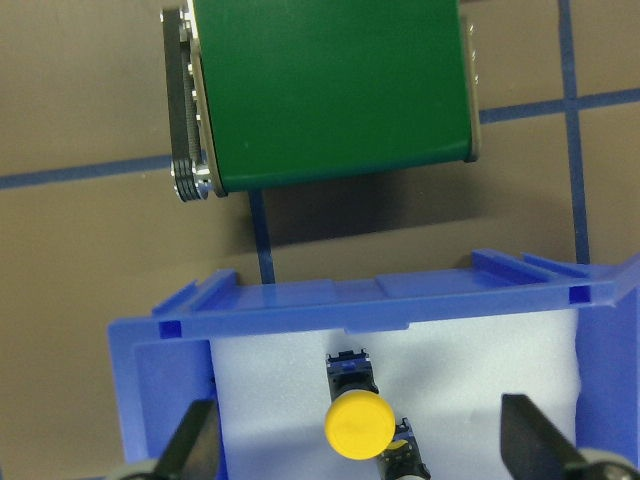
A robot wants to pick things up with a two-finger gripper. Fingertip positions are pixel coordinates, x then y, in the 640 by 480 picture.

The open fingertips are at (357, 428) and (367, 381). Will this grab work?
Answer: No

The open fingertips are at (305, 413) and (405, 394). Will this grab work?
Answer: Yes

